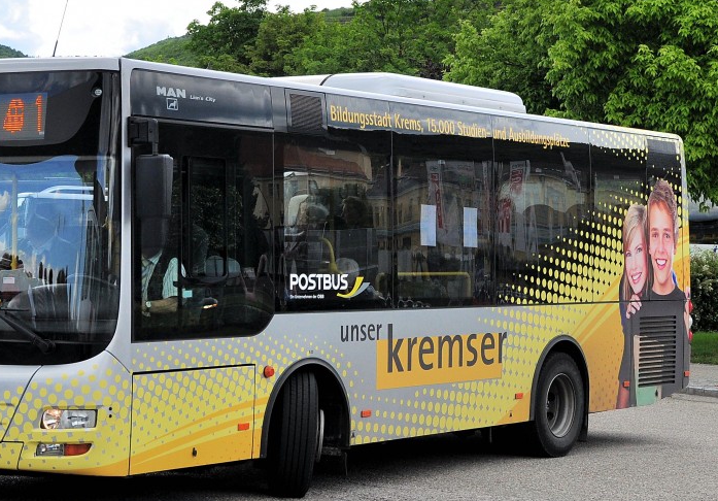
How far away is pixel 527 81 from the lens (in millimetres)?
35723

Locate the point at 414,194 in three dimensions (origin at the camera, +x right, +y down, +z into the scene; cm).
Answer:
(43, -44, 1216)

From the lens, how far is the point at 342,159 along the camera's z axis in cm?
1141

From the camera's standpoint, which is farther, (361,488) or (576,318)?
(576,318)

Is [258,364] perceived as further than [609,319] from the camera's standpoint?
No

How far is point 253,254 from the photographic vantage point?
10417 mm

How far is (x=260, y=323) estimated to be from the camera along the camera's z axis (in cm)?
1047

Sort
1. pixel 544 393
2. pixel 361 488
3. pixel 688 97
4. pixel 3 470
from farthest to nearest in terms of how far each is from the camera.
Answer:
pixel 688 97
pixel 544 393
pixel 361 488
pixel 3 470

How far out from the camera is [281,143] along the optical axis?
10.8 m

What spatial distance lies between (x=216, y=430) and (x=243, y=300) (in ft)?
2.89

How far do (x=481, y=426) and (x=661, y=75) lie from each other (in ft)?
48.9

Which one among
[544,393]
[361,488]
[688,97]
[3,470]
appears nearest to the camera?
[3,470]

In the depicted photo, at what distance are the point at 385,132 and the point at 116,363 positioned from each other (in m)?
3.40

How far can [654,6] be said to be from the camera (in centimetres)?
2673

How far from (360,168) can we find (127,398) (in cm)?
298

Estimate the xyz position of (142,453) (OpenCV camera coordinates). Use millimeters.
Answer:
(-1345, 1259, 9614)

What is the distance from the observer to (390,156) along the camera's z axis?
11.9 metres

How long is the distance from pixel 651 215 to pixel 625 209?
58cm

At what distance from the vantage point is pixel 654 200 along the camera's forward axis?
51.2ft

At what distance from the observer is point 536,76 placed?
35.6 metres

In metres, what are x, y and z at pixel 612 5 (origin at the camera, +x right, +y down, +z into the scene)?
(4.40, -4.26, 27.09)

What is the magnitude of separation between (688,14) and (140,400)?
18.9 meters

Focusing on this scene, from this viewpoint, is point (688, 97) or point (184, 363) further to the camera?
point (688, 97)
